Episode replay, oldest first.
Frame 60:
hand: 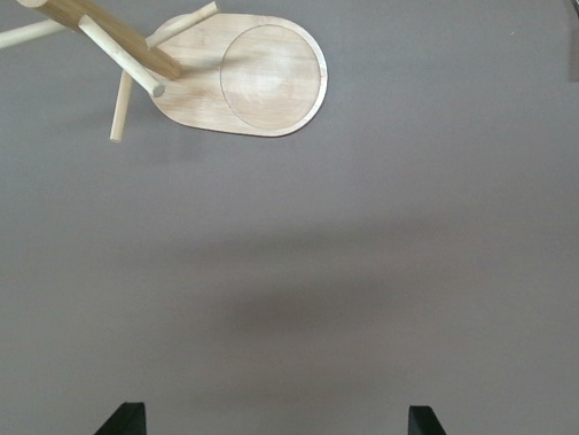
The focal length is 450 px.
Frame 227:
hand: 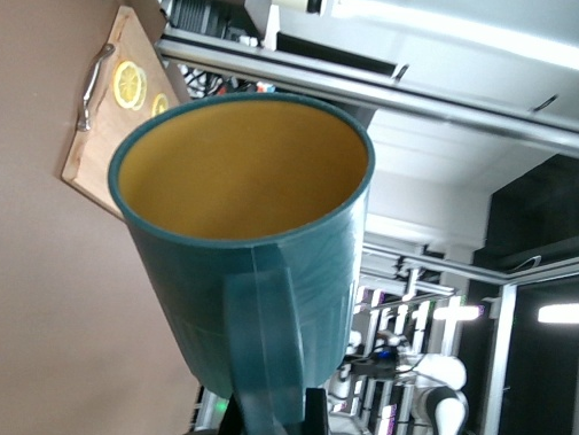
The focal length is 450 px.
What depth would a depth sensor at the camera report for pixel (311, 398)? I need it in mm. 147
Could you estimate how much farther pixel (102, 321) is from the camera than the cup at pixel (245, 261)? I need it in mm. 604
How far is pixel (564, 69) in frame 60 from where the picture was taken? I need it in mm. 536
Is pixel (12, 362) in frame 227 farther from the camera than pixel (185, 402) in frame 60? no
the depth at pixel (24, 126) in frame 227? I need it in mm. 450
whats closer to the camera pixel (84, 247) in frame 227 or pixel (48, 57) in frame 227 pixel (48, 57) in frame 227
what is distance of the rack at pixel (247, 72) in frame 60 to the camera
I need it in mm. 538
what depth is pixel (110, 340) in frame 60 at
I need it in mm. 606
